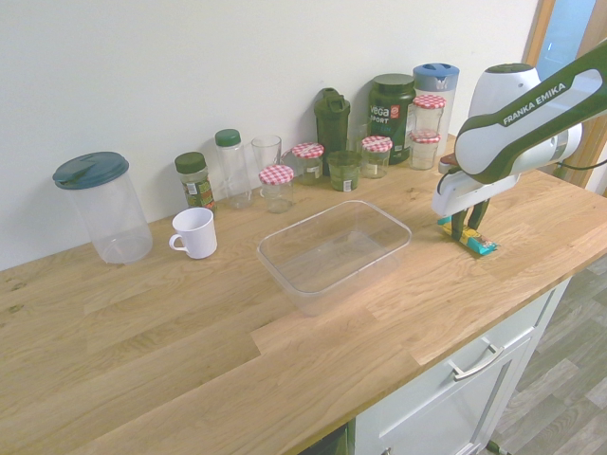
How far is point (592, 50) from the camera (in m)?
0.373
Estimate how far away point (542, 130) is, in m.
0.431
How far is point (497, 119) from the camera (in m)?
0.478
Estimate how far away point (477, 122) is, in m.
0.510
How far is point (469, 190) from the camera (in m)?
0.684
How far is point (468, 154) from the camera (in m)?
0.525
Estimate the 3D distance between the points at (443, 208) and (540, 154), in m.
0.190
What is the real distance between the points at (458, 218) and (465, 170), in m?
0.221
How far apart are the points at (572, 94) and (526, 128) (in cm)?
6.0
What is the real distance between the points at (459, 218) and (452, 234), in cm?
6.1
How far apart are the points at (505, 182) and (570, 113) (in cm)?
33.8
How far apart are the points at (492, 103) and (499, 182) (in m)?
0.189
